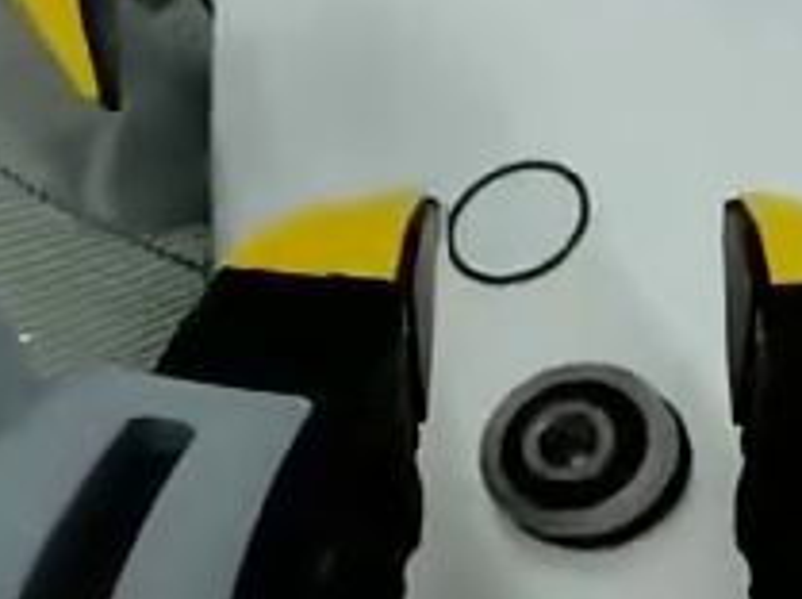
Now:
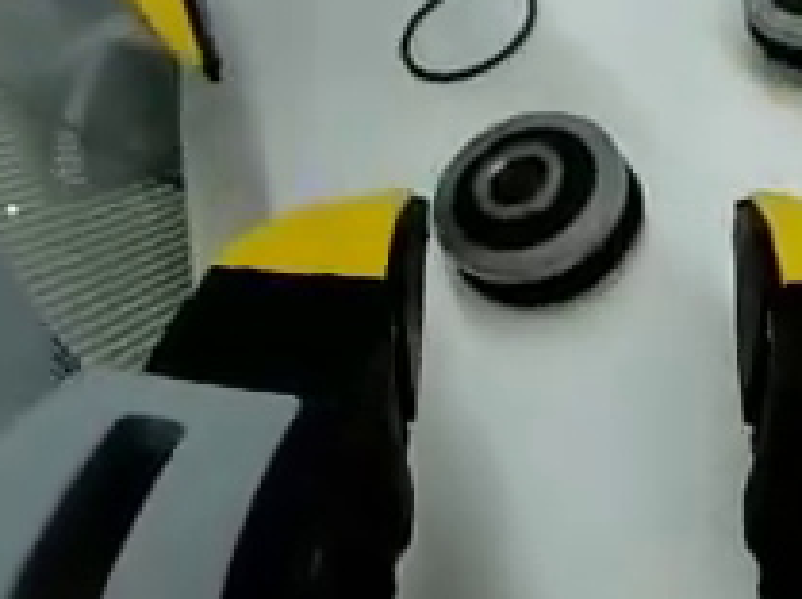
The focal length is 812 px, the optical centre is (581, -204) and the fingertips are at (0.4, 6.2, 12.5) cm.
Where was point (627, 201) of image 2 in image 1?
[679, 458]
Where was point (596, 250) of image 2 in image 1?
[650, 504]
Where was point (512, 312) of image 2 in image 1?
[570, 551]
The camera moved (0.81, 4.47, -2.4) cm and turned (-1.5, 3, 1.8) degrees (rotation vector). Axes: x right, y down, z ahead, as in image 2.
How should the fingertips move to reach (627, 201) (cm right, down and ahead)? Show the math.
In image 1: (679, 458)
Lens distortion: too large to triangulate
Depth ≈ 14.8 cm
Right of the camera ≈ 0.9 cm
Down from the camera ≈ 8.1 cm
Offset = (right, down, depth) - fingertips = (0.9, 8.1, 14.8) - (0.4, 6.2, 12.5) = (0.5, 1.9, 2.3) cm
Between the fingers? no
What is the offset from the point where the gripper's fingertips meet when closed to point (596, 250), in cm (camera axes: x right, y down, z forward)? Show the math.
In image 1: (650, 504)
Lens distortion: too large to triangulate
Depth ≈ 13.6 cm
Right of the camera ≈ 0.3 cm
Down from the camera ≈ 8.6 cm
Offset = (right, down, depth) - fingertips = (0.3, 8.6, 13.6) - (0.4, 6.2, 12.5) = (-0.1, 2.4, 1.1) cm
Between the fingers? no
